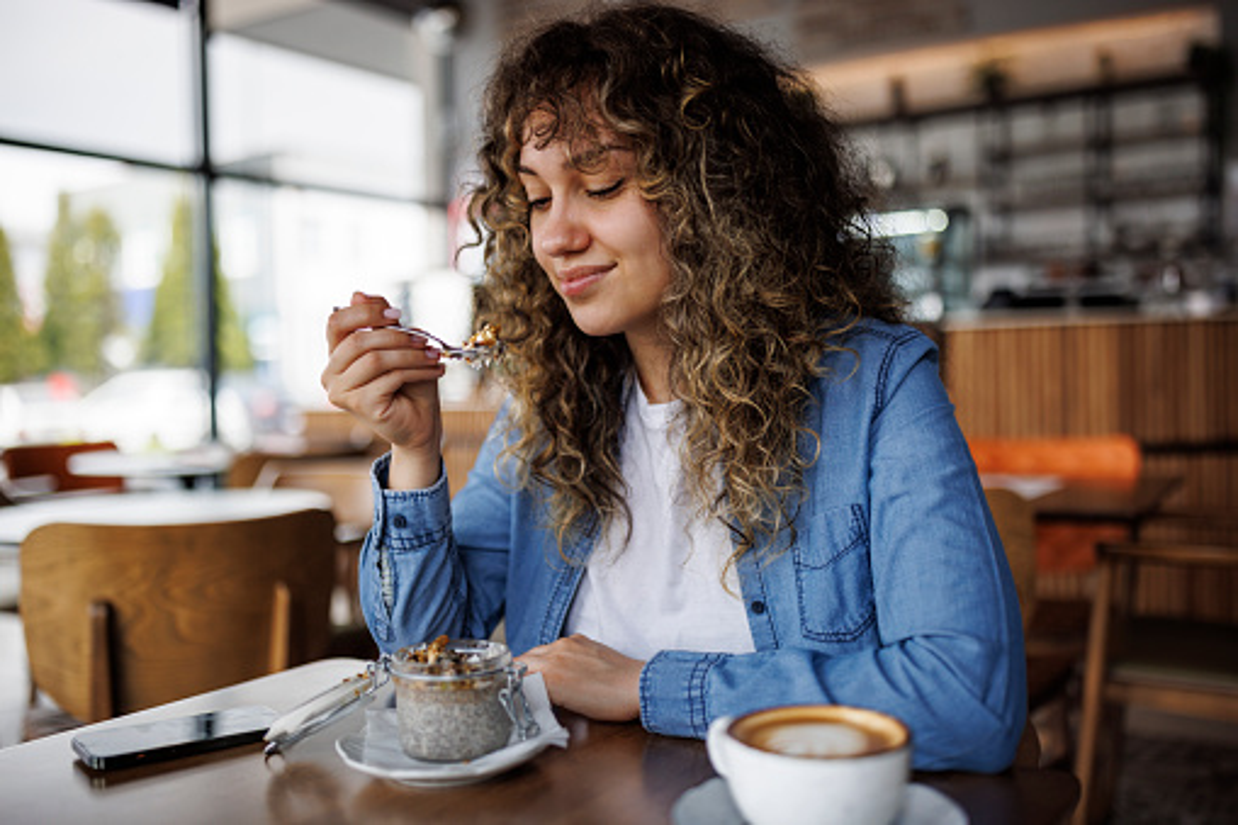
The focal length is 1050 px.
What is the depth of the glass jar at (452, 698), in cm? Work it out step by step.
Edge pixels: (387, 668), (517, 668)
Real size parallel to the image plane ~ 9.7 cm
Apparent size = 517 - 387 = 130 px
Depth = focal length * real size / apparent size = 1050 * 9.7 / 130 = 78.3 cm
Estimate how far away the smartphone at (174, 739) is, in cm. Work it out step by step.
Edge pixels: (72, 751), (277, 718)
Real size parallel to the image plane ~ 16.9 cm
Apparent size = sqrt((277 - 72)**2 + (751 - 718)**2) = 208 px
Depth = focal length * real size / apparent size = 1050 * 16.9 / 208 = 85.3 cm
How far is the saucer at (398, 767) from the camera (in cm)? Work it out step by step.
Edge pixels: (335, 751), (557, 720)
Real size parallel to the image plane ~ 16.7 cm
Apparent size = sqrt((557 - 335)**2 + (751 - 720)**2) = 224 px
Depth = focal length * real size / apparent size = 1050 * 16.7 / 224 = 78.3 cm
